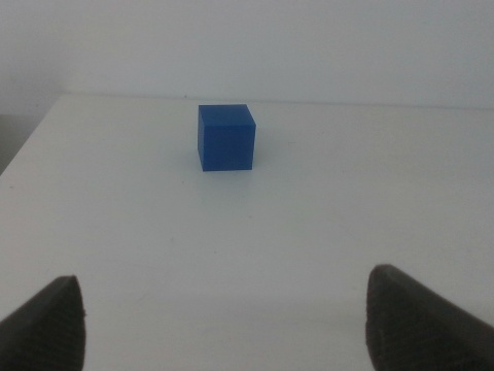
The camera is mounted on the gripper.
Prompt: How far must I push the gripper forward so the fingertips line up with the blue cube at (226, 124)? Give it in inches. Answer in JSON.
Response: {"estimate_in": 13.2}

